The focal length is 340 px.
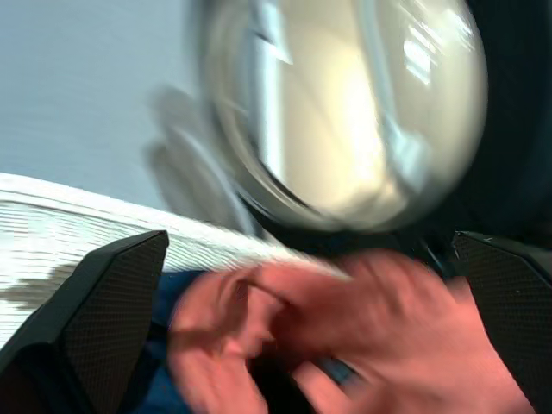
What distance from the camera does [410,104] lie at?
29.8 cm

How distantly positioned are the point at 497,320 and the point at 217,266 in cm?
27.2

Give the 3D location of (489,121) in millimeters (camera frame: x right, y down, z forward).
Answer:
(177, -73, 275)

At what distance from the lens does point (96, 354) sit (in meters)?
0.072

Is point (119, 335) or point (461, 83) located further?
point (461, 83)

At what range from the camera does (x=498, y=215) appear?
1.027 ft

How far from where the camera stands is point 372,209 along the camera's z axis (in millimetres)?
374

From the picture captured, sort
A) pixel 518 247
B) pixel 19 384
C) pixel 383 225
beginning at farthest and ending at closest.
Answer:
pixel 383 225
pixel 518 247
pixel 19 384

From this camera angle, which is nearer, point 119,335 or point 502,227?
point 119,335

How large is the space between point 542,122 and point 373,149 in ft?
0.440

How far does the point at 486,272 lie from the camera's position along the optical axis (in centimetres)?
9.2

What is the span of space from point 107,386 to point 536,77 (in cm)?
32.2

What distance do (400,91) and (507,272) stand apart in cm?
25.1

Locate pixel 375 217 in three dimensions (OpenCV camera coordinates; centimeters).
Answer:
(11.4, 0.9, 37.8)

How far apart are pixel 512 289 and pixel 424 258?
307 mm

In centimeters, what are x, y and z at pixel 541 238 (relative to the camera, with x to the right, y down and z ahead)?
(25.0, 2.7, 31.2)

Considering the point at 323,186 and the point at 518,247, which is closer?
the point at 518,247

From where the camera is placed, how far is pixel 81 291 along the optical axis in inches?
2.82

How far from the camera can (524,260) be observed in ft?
0.248

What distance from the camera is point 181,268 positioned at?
318 mm

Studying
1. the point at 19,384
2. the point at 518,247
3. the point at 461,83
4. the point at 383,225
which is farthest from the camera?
the point at 383,225

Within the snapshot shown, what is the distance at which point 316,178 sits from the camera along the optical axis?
1.179 feet
